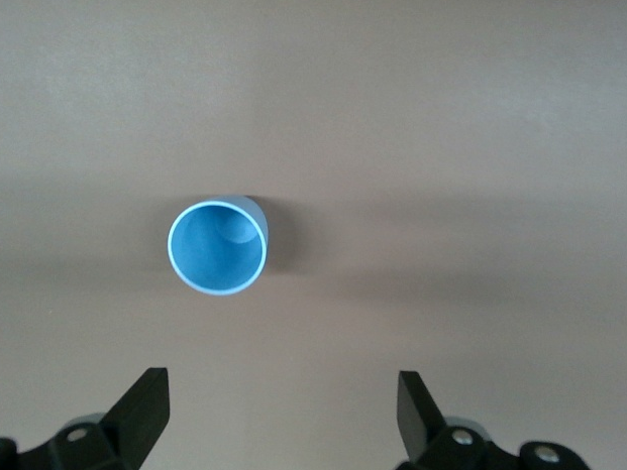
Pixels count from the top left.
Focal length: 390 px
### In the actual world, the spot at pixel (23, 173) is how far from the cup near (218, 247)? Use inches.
8 inches

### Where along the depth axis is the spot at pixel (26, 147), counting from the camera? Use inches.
15 inches

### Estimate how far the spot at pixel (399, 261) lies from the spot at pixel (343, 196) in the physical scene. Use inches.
4 inches

